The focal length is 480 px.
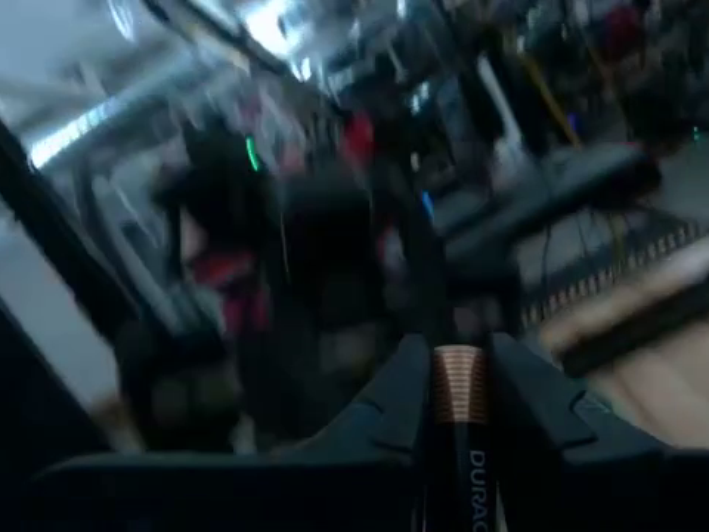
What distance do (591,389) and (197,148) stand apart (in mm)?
515

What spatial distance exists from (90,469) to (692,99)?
495.3cm

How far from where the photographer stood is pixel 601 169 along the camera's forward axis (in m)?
0.849

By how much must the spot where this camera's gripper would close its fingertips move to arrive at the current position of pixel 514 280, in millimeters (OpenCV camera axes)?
(61, -12, 132)

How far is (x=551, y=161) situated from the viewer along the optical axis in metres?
1.097

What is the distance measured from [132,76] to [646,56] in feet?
13.930

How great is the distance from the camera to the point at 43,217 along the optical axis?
558 mm

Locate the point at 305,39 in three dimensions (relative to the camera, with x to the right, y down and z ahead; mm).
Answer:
(-423, -1994, 4288)

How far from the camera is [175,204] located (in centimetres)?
26.0

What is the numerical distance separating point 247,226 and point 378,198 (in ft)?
0.265

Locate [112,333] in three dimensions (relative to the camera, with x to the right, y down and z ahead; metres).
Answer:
(-0.276, 0.078, 0.582)

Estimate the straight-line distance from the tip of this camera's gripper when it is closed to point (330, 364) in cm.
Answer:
10.1

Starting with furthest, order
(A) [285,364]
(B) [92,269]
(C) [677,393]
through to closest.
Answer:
(B) [92,269] → (C) [677,393] → (A) [285,364]

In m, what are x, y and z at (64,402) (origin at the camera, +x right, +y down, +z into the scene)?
(-1.496, 0.710, 2.633)

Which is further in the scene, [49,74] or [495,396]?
[49,74]

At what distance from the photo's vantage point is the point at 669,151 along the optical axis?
13.005 feet

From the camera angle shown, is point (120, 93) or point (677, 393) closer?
point (677, 393)

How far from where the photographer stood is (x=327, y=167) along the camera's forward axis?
22.4 cm

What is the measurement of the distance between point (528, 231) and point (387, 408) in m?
0.862

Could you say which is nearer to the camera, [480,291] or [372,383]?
[372,383]

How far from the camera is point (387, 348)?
209mm

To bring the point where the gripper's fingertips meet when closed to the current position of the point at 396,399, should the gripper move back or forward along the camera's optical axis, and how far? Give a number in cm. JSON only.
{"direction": "back", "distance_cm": 3.5}

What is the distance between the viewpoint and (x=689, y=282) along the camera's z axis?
606 mm

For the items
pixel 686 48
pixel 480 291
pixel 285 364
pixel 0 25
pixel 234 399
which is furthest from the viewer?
pixel 686 48

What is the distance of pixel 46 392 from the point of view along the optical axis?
102.67 inches

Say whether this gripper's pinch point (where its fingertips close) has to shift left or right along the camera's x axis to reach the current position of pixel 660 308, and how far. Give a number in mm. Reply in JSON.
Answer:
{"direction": "right", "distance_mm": 381}

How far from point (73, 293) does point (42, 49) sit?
3.709 meters
